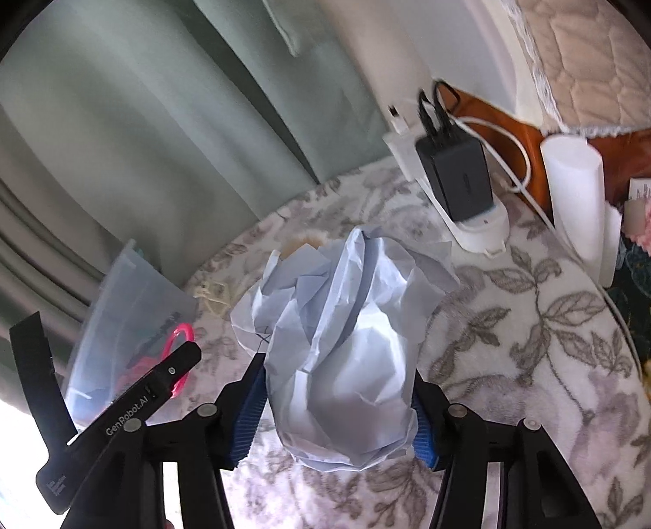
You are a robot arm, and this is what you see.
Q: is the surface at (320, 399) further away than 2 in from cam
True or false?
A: true
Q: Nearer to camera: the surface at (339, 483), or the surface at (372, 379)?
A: the surface at (372, 379)
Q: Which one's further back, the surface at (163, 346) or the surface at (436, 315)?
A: the surface at (163, 346)
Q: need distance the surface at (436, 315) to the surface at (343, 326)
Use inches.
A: approx. 5.0 in
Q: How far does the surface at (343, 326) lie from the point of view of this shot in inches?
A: approx. 3.5 in
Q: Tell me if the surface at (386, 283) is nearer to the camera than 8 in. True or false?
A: true
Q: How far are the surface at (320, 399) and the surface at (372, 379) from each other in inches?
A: approx. 0.7 in
